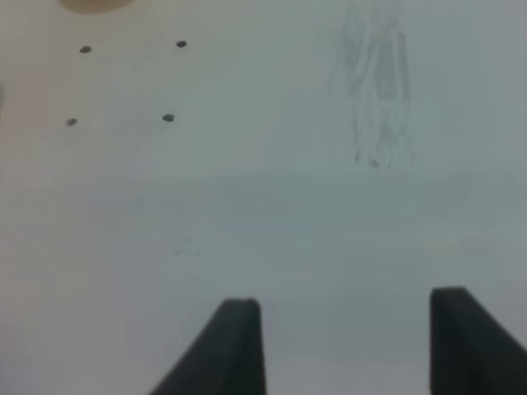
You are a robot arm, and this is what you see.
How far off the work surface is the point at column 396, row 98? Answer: Its height is 0 millimeters.
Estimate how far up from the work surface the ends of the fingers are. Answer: I'd estimate 209 millimeters.
